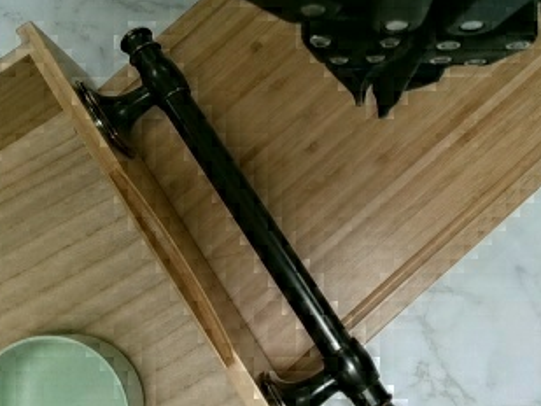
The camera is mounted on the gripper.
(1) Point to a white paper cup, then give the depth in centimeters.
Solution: I can't see the white paper cup here.
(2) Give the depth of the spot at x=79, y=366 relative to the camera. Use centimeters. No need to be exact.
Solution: 40 cm
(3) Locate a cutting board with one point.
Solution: x=379, y=184
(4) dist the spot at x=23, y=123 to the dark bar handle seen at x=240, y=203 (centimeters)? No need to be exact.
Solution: 19 cm
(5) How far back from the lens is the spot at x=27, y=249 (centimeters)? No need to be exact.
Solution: 42 cm
